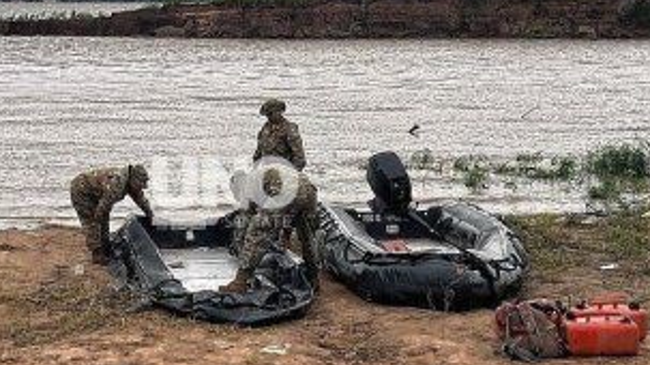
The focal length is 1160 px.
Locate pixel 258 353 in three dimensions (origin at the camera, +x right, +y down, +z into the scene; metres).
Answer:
(-0.48, 1.22, 8.29)

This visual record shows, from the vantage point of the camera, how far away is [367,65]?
4547 centimetres

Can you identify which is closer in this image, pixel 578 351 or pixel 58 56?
pixel 578 351

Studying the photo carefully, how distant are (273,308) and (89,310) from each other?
1.57m

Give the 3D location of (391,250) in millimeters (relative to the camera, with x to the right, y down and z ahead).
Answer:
(621, 637, 11027)

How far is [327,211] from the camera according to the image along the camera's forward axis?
11.6 meters

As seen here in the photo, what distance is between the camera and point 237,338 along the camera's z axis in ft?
28.6

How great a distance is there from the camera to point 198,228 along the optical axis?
38.3ft

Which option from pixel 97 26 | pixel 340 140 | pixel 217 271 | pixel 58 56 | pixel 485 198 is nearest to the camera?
pixel 217 271

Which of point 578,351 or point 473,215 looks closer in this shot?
point 578,351

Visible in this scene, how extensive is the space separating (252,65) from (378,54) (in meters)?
9.45

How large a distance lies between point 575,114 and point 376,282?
1881cm

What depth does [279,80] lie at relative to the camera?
124 feet

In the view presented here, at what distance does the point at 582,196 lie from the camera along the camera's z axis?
16443 mm

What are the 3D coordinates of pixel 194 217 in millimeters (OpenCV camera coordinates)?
(-1429, 386, 12609)

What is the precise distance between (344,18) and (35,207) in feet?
182

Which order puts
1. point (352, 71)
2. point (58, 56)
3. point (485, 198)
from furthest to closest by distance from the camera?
point (58, 56) > point (352, 71) > point (485, 198)

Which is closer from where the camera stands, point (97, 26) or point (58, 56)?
point (58, 56)

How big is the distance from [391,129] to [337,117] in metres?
2.74

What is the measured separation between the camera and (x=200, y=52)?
5354 centimetres

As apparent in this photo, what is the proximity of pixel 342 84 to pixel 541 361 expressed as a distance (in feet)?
93.3

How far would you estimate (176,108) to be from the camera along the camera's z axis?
28076 mm

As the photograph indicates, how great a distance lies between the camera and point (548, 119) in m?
26.8
